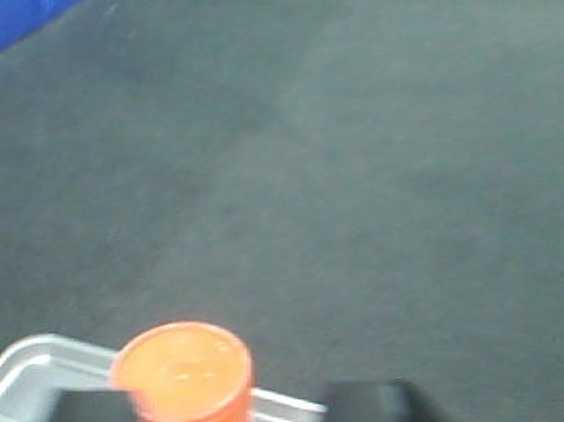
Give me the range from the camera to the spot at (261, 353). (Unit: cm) 36.9 cm
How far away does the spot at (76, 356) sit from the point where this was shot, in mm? 362 mm
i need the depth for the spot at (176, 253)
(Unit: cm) 43.8 cm
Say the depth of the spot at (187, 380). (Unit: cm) 24.7 cm
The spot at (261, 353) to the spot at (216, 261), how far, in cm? 7.7 cm
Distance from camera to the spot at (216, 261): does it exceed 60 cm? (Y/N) N
